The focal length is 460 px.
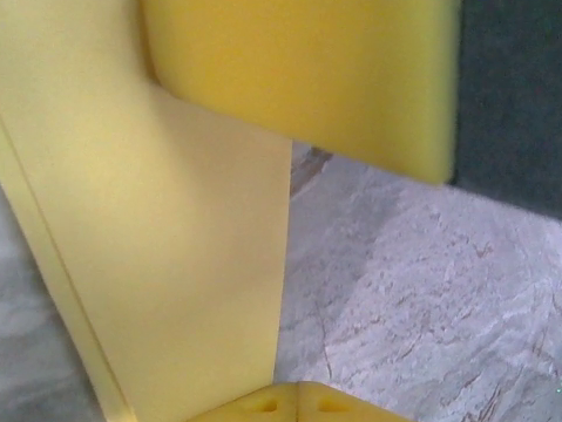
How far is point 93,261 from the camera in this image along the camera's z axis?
0.204 ft

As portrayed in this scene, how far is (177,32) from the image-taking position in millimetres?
55

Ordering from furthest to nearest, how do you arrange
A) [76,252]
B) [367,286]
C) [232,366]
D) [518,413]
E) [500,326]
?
1. [518,413]
2. [500,326]
3. [367,286]
4. [232,366]
5. [76,252]

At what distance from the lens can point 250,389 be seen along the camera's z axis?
3.34 inches

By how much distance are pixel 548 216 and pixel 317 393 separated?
5.4 cm

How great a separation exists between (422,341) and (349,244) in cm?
4.9

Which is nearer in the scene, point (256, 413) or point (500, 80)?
point (500, 80)

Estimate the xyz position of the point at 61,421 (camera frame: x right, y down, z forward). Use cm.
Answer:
(-3.1, 3.0, 6.3)

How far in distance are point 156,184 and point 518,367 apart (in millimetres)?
185

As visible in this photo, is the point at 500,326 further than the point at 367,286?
Yes

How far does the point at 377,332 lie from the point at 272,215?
0.05 metres

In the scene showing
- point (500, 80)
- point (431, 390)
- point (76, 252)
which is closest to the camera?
point (500, 80)

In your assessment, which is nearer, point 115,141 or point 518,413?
point 115,141

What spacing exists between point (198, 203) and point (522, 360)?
18.1 centimetres

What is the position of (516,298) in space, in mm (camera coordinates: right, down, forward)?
(93, 35, 178)

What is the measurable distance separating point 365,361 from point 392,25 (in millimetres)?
91

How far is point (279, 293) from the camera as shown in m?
0.09

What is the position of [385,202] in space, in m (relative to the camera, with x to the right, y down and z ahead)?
(0.025, -0.002, 0.110)

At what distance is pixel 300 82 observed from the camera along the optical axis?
0.05 metres

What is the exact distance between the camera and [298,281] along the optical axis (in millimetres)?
93

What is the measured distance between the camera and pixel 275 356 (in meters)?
0.09

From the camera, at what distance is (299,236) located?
3.59 inches

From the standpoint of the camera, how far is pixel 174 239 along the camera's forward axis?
70 millimetres
